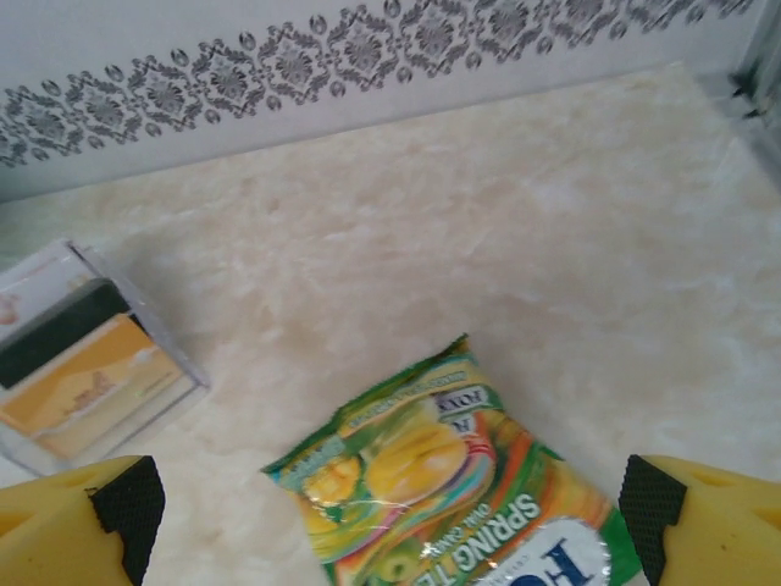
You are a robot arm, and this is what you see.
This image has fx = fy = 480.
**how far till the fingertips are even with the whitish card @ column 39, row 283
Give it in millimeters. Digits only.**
219

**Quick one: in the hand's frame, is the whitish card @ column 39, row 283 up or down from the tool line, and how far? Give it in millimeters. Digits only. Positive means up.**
-55

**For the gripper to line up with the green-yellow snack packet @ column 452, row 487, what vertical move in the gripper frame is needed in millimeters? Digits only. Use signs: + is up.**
-109

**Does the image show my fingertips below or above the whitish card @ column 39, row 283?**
below

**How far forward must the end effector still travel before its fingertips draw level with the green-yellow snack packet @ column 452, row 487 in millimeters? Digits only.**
98

